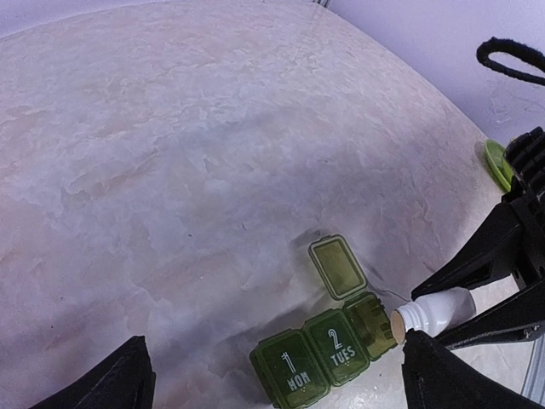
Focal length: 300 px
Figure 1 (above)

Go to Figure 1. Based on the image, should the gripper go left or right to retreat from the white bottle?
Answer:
Left
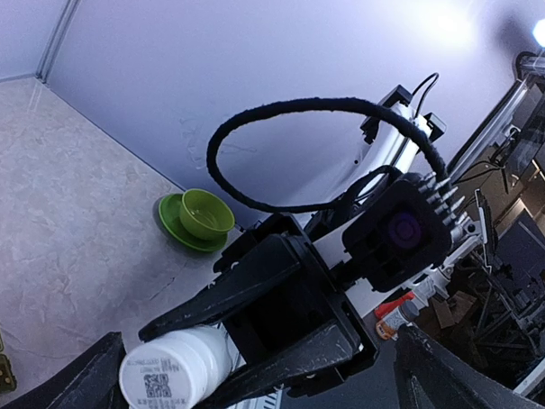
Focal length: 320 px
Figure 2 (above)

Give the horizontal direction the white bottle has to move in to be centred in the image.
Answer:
Right
